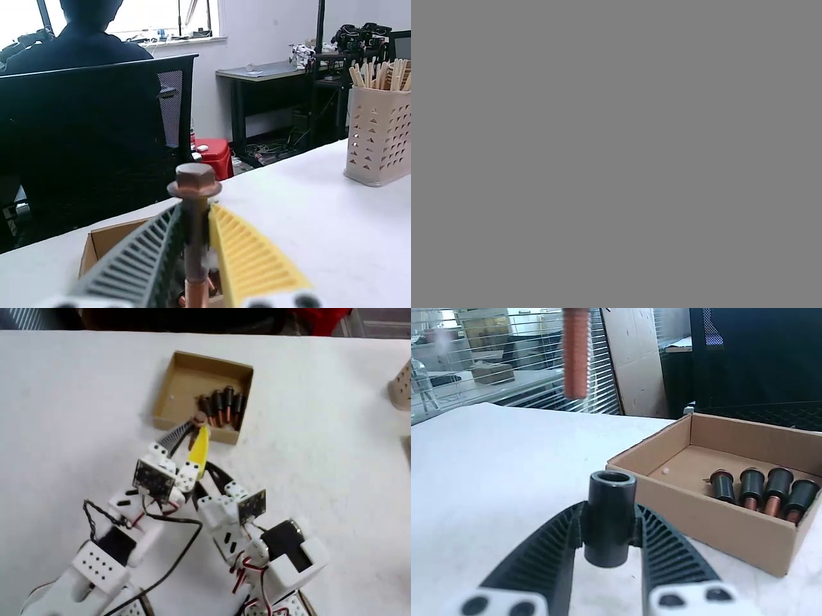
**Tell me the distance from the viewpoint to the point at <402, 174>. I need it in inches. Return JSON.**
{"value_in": 24.3}

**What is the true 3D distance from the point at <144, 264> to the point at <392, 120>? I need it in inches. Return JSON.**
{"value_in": 23.3}

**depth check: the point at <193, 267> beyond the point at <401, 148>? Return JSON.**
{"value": false}

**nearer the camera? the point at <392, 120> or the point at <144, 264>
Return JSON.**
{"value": "point at <144, 264>"}

